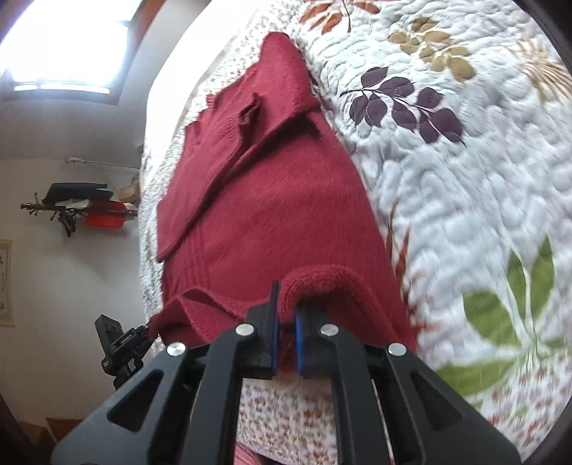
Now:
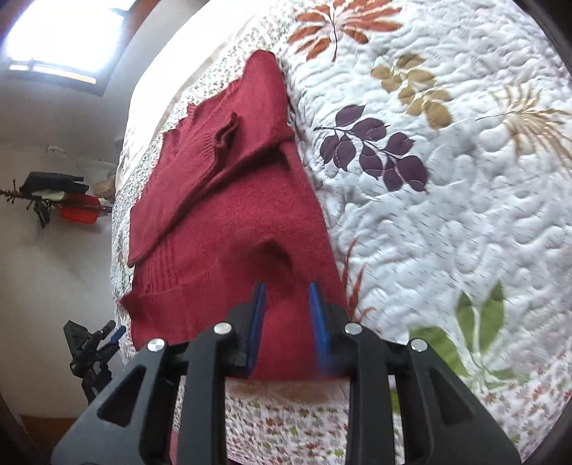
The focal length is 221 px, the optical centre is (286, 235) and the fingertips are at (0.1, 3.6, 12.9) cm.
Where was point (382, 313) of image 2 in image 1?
[434, 277]
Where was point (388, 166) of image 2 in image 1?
[421, 119]
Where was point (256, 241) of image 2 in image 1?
[290, 214]
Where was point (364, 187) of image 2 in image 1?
[401, 141]
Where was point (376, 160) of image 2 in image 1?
[408, 114]
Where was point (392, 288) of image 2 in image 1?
[442, 248]
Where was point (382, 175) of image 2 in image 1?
[417, 128]
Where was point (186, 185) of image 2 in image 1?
[213, 169]
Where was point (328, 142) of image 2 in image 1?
[357, 103]
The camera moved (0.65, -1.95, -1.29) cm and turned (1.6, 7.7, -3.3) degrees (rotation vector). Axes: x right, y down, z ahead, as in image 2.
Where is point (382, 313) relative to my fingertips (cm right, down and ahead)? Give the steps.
Match in image 1: (434, 277)
Lens distortion: too large to triangulate
Depth by eye ≈ 13.4 cm
Right of the camera ≈ 6.6 cm
Down from the camera ≈ 5.4 cm
Offset = (right, down, depth) - fingertips = (6.6, 5.4, 13.4) - (0.1, 3.6, 12.9) = (6.5, 1.8, 0.5) cm
Between the fingers? no
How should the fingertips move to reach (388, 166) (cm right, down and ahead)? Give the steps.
Match in image 1: (421, 119)
Lens distortion: too large to triangulate
Depth by eye ≈ 13.2 cm
Right of the camera ≈ 6.8 cm
Down from the camera ≈ -4.6 cm
Offset = (right, down, depth) - fingertips = (6.8, -4.6, 13.2) - (0.1, 3.6, 12.9) = (6.7, -8.2, 0.3) cm
Between the fingers? no
